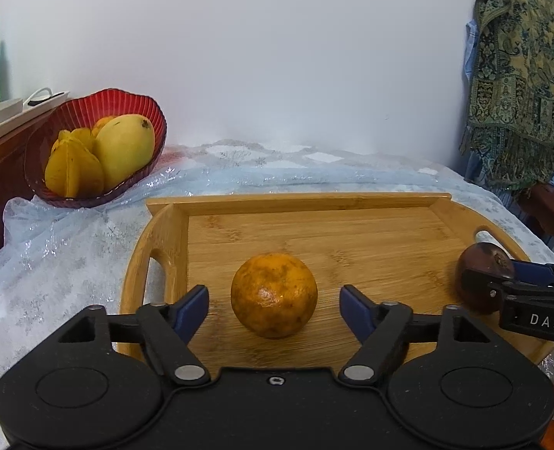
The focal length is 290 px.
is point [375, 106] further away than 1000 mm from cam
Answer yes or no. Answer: No.
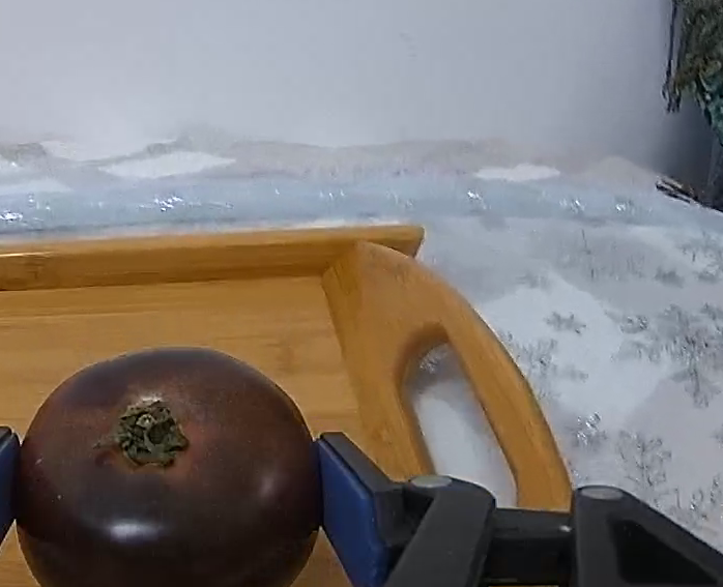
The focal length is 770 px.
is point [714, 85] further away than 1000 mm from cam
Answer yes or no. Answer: No.
